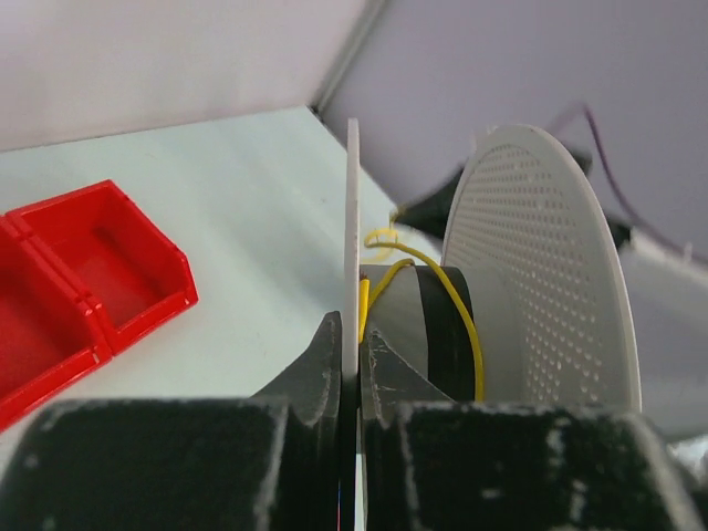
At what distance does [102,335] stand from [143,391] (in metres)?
0.08

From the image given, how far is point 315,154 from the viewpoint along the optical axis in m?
0.91

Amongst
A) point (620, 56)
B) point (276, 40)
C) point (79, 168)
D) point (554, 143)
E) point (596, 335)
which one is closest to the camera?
point (596, 335)

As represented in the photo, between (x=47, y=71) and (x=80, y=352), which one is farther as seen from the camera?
(x=47, y=71)

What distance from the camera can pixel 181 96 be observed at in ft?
2.37

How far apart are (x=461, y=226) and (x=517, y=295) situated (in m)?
0.07

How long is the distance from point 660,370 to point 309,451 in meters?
1.00

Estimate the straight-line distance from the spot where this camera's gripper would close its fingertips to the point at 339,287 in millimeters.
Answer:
587

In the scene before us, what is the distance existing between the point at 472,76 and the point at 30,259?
778 mm

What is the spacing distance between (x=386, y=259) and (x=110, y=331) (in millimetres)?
504

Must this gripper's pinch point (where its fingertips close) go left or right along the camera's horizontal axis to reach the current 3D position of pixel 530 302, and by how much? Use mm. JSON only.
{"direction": "right", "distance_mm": 59}

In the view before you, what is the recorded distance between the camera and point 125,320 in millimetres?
520

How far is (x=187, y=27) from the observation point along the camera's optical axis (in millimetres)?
621

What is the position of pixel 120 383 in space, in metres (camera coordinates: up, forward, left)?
(-0.128, 0.481, 0.267)

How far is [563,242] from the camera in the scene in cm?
12.5

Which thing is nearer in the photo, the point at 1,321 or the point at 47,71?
the point at 1,321

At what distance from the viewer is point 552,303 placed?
0.426 feet

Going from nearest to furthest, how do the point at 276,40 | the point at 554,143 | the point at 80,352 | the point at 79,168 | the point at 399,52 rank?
1. the point at 554,143
2. the point at 80,352
3. the point at 79,168
4. the point at 276,40
5. the point at 399,52

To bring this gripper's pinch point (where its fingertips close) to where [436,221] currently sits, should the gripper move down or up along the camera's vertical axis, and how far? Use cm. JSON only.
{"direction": "up", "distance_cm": 8.0}

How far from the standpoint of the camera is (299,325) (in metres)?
0.65

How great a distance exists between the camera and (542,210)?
0.452 feet

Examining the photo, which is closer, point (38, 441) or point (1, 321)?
point (38, 441)

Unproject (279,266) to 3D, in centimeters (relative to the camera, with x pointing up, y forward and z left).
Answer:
(0.5, 69.5, 12.6)

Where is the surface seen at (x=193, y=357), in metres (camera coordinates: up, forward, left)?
(-0.112, 0.540, 0.207)

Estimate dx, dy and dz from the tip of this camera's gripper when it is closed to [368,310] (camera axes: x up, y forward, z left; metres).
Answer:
(0.002, 0.012, -0.006)

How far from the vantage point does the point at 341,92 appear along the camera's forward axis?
1.02 m

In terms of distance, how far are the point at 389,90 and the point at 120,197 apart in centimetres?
63.3
